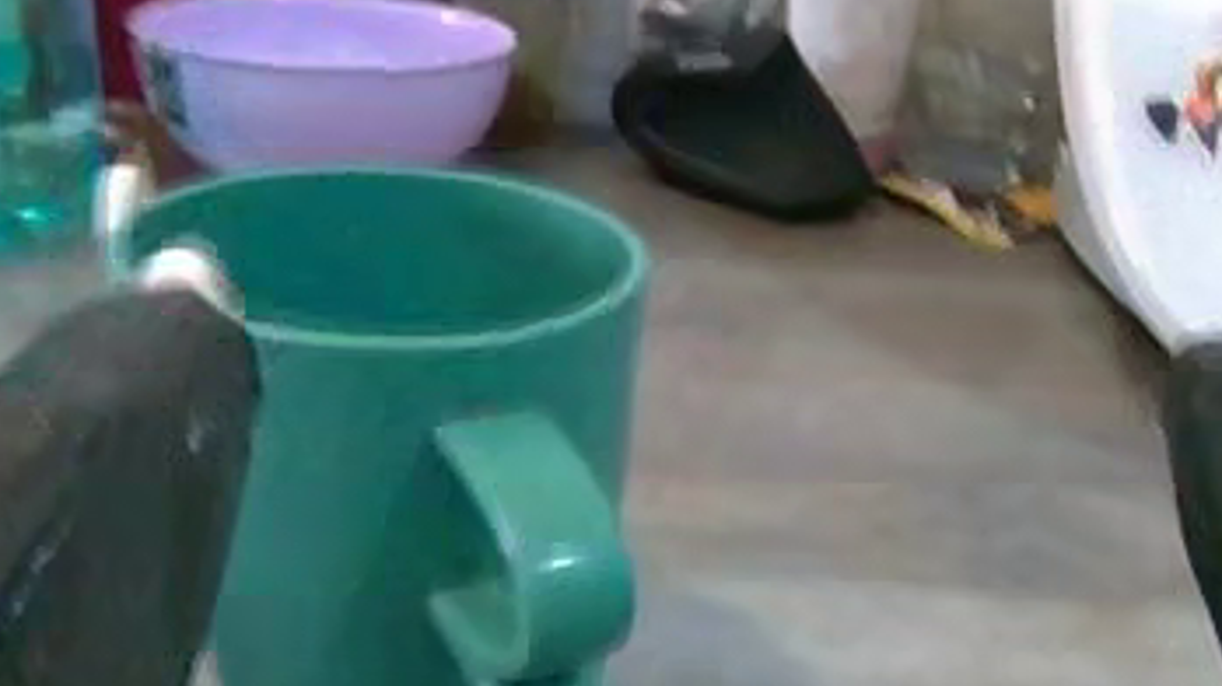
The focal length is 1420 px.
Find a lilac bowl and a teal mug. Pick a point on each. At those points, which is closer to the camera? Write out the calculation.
Lilac bowl: pixel (264, 78), depth ≈ 46.1 cm
Teal mug: pixel (425, 593), depth ≈ 19.1 cm
Comparison: 19.1 < 46.1
Closer to the camera: teal mug
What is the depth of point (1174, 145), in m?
0.384
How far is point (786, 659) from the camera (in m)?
0.277
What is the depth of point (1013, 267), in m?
0.515
